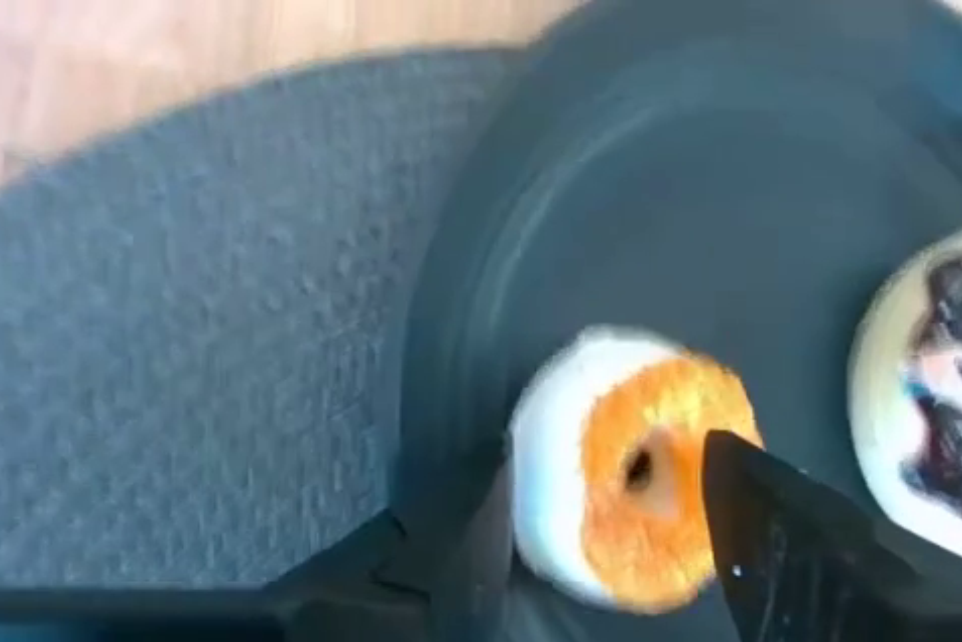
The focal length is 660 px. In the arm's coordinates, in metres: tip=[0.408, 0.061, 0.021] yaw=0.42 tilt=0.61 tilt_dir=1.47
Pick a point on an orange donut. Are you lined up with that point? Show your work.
Orange donut: at (628, 491)
Where the gripper would land if lowered straight down: (607, 472)
Gap right in the picture ≈ 0.005 m
Gap up in the picture ≈ -0.003 m
Picture right, in the arm's axes = (cos(yaw), sin(yaw)) = (cos(0.42), sin(0.42)) = (0.913, 0.408)
Picture up, in the arm's axes = (-sin(yaw), cos(yaw)) = (-0.408, 0.913)
Move = gap right × picture right + gap up × picture up = 0.005 × (0.913, 0.408) + (-0.003) × (-0.408, 0.913) = (0.006, -0.001) m
Target = tip + move = (0.408, 0.061) + (0.006, -0.001) = (0.414, 0.060) m
Distance to move = √(0.006² + (-0.001)²) = 0.006 m
Lined up (within 0.02 m)? 0.006 < 0.02, so yes
